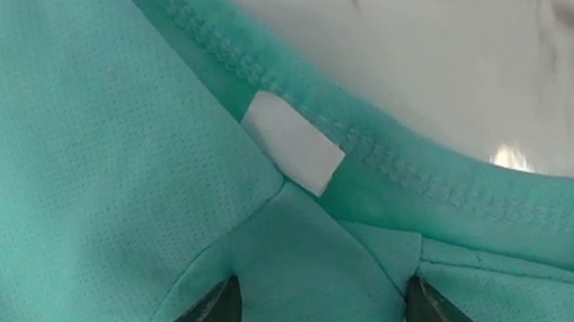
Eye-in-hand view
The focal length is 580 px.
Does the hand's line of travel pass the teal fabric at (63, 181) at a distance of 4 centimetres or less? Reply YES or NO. NO
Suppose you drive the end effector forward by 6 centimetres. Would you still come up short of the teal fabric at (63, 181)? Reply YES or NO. NO
